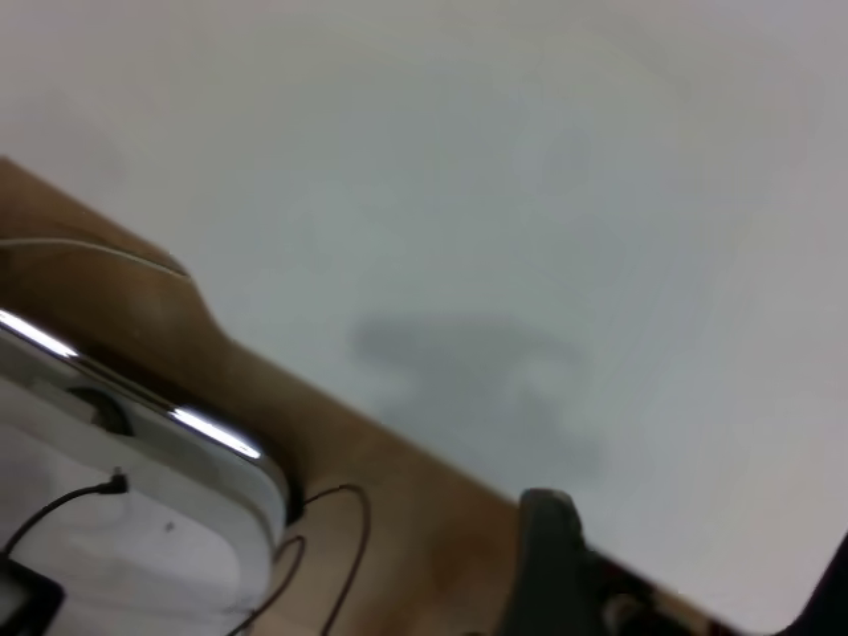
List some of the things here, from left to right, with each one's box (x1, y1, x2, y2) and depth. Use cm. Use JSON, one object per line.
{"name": "black cable", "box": [3, 470, 129, 558], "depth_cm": 45.0}
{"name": "black cable", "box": [305, 484, 372, 636], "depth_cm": 47.3}

